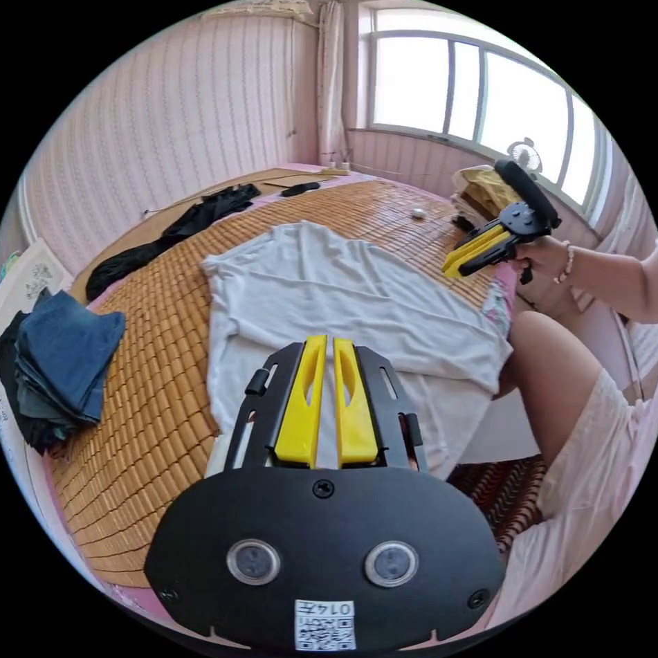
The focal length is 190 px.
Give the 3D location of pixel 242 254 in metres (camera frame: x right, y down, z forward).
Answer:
(-0.250, -0.216, 0.513)

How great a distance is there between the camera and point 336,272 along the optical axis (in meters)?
0.463

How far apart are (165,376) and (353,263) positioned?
1.635 feet

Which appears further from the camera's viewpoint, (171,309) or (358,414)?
(171,309)

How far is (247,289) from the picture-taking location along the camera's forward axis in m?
0.431

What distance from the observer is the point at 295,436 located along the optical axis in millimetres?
64

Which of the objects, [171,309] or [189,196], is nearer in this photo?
[171,309]

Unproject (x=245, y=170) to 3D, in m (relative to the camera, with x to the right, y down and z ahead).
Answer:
(-0.806, -1.533, 1.420)

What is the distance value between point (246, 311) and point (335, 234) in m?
0.347

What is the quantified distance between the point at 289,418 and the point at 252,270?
478 millimetres

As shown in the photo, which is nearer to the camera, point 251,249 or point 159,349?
point 159,349

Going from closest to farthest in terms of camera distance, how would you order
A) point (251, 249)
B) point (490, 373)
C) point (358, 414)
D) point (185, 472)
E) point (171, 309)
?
point (358, 414) < point (185, 472) < point (490, 373) < point (171, 309) < point (251, 249)

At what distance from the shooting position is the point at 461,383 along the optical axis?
285 millimetres

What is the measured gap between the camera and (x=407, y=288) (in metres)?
0.426

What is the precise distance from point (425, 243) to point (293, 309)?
491 mm

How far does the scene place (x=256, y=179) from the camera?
4.020 ft

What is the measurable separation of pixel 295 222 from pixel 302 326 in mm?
475

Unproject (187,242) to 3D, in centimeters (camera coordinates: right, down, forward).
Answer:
(-57.5, -35.6, 62.7)

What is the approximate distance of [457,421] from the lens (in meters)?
0.253

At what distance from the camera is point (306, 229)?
22.89 inches

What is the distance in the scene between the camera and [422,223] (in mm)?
673

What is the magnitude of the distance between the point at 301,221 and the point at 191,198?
4.387 feet

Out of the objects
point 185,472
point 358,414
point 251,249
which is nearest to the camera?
point 358,414
